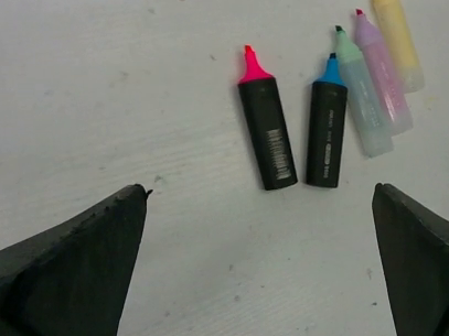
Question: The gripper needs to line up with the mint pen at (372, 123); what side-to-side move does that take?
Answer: 7.0 cm right

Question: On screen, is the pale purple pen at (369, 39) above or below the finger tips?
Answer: above

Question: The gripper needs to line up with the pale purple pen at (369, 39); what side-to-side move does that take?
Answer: 7.1 cm right

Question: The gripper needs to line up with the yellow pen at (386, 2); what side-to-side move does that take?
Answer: 8.9 cm right

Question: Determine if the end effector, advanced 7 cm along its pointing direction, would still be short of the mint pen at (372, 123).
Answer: yes

